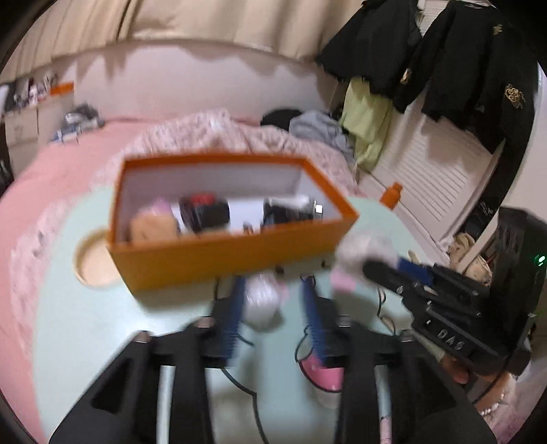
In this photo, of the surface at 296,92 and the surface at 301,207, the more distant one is the surface at 296,92.
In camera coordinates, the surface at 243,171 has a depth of 26 cm.
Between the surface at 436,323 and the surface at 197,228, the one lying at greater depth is the surface at 197,228.
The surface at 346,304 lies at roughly 21 cm from the camera.
